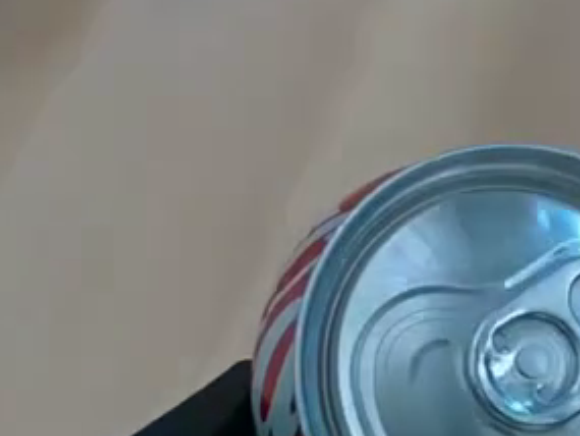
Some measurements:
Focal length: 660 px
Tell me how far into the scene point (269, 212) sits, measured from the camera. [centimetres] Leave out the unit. 21.4
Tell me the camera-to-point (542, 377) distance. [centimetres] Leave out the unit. 7.2
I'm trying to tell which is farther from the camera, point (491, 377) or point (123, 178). point (123, 178)
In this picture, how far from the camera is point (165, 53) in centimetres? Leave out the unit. 23.6
